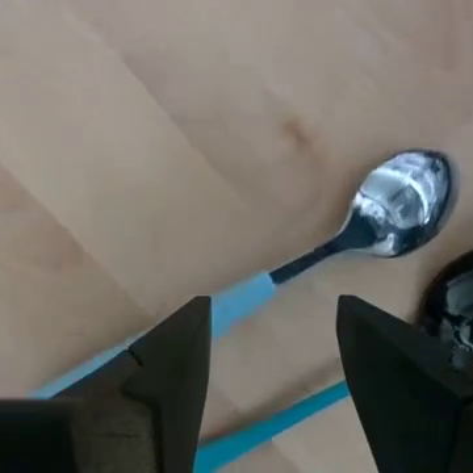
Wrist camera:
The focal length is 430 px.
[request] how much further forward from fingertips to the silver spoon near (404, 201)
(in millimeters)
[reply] Approx. 24 millimetres.
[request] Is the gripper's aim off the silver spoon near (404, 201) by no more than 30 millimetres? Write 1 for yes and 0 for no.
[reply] 0
